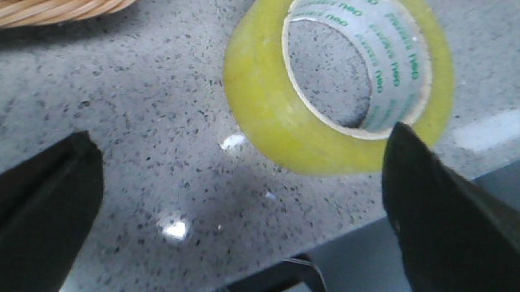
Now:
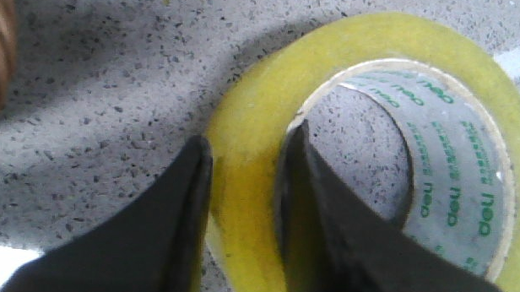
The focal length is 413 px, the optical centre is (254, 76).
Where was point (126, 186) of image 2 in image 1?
[191, 83]
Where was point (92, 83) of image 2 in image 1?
[172, 17]
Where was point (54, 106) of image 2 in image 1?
[148, 28]
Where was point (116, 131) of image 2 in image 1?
[186, 48]
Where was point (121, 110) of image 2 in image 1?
[190, 36]
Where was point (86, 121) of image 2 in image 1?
[168, 40]
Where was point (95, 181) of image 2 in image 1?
[172, 77]
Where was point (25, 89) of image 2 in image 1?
[131, 15]
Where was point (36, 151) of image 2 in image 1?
[137, 54]
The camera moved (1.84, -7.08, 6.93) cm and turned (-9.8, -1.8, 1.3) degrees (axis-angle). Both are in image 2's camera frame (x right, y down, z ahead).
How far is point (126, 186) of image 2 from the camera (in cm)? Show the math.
Same point in image 1: (191, 83)
Lens distortion: small
Without the rotation = (191, 83) rotated by (9.8, 1.8, -1.3) degrees = (203, 13)
Shift in y = 13 - 186 = -173 px
Pixels from centre = 13 - 76 = -63 px
Depth = (focal length · move down - pixels from centre · move ahead) / shift = (413 · (-7.08) - (-63) · 6.93) / (-173) = (-2924.04 - (-436.59)) / (-173) = -2487.45 / (-173) = 14.4 cm
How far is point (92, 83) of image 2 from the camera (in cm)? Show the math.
Same point in image 1: (172, 17)
Lens distortion: small
Without the rotation = (172, 17) rotated by (9.8, 1.8, -1.3) degrees = (180, -55)
Shift in y = -55 - 83 = -138 px
Pixels from centre = -55 - 76 = -131 px
Depth = (focal length · move down - pixels from centre · move ahead) / shift = (413 · (-7.08) - (-131) · 6.93) / (-138) = (-2924.04 - (-907.83)) / (-138) = -2016.21 / (-138) = 14.6 cm
